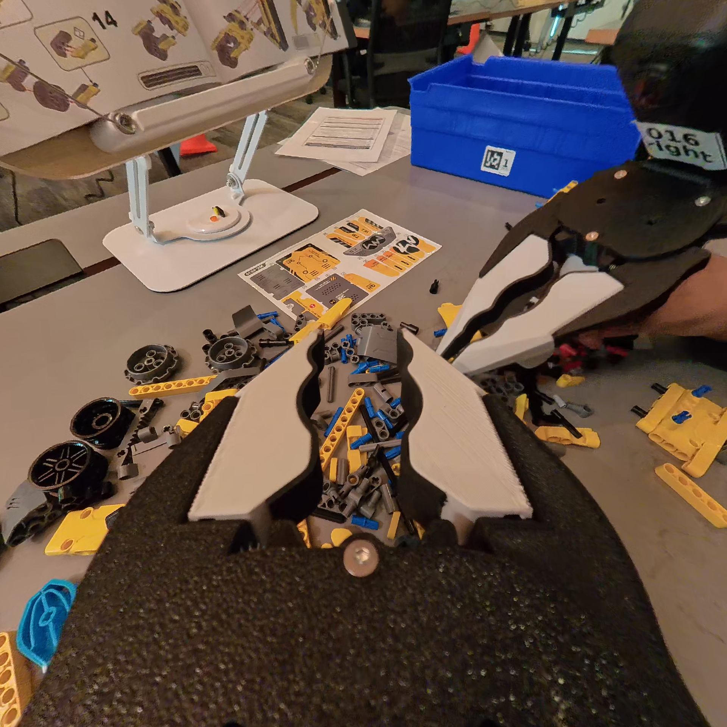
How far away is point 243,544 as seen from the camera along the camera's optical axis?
0.198 feet

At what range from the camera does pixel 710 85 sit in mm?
108

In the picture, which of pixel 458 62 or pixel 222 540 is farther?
pixel 458 62

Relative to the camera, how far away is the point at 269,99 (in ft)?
0.892

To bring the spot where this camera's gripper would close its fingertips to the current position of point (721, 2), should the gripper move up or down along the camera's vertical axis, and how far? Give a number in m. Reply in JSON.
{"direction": "up", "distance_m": 0.098}

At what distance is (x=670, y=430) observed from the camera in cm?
20.7

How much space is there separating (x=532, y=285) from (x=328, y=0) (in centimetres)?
36.5

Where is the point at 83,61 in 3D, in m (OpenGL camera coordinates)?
(-0.164, 0.177, -0.179)

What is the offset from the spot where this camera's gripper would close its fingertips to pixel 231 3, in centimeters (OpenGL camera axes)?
(-9.9, 25.8, -7.8)

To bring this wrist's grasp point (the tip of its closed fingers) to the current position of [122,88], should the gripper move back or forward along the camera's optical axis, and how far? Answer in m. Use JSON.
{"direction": "forward", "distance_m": 0.038}

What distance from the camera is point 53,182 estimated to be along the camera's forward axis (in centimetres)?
217.4

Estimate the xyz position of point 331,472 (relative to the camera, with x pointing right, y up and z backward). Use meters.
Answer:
(-0.020, -0.069, -0.192)

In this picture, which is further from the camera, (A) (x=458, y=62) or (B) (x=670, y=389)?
(A) (x=458, y=62)

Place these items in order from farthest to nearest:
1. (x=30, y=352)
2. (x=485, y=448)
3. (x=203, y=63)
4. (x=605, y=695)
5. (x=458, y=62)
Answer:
(x=458, y=62)
(x=30, y=352)
(x=203, y=63)
(x=485, y=448)
(x=605, y=695)

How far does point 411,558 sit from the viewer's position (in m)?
0.052

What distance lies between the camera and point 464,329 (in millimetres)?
194

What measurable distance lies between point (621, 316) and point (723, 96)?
84 mm

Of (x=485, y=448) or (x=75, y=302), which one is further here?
(x=75, y=302)

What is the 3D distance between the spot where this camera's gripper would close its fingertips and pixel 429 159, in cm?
44.6

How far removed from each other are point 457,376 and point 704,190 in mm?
167

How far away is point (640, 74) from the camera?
4.75 inches

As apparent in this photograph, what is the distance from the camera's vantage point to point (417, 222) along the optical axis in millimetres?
386

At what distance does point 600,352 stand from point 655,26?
20.6 centimetres

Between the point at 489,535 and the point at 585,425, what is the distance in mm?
208

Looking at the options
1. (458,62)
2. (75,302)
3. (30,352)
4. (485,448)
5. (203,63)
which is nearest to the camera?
(485,448)

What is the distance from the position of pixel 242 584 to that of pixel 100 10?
309 millimetres

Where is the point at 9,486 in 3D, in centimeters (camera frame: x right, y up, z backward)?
(-22.7, -7.9, -19.6)
